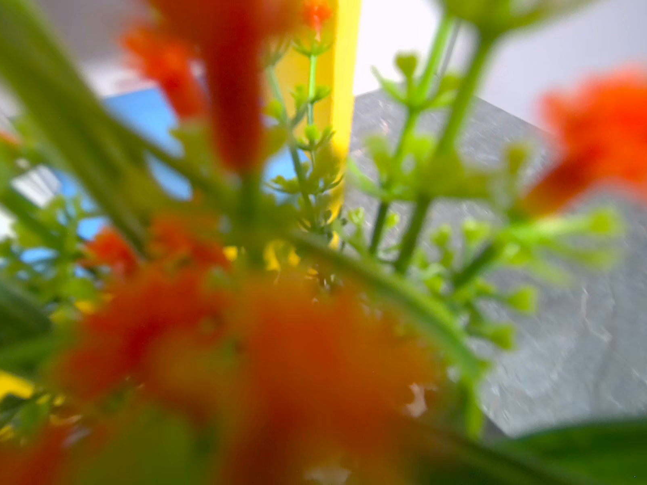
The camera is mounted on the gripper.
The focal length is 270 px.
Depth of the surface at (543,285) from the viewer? 307 mm
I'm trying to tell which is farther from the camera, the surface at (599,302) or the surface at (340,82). the surface at (599,302)
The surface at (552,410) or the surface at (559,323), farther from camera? the surface at (559,323)
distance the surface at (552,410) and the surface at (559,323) 82 mm
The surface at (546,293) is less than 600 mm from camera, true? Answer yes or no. yes
